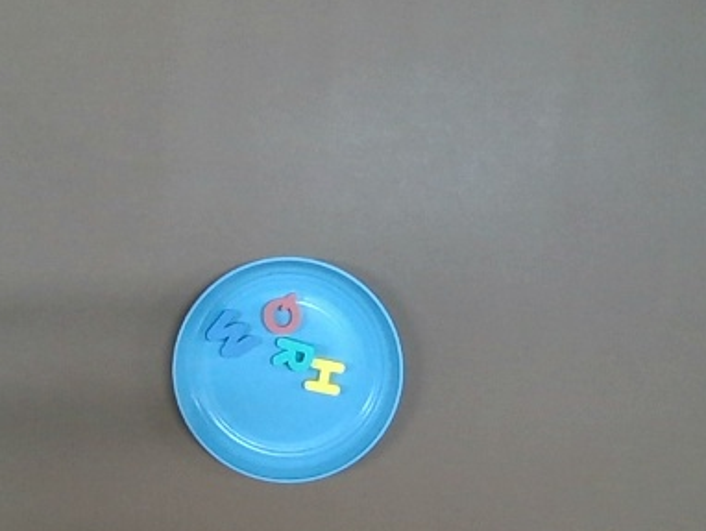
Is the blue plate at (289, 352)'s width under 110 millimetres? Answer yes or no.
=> No
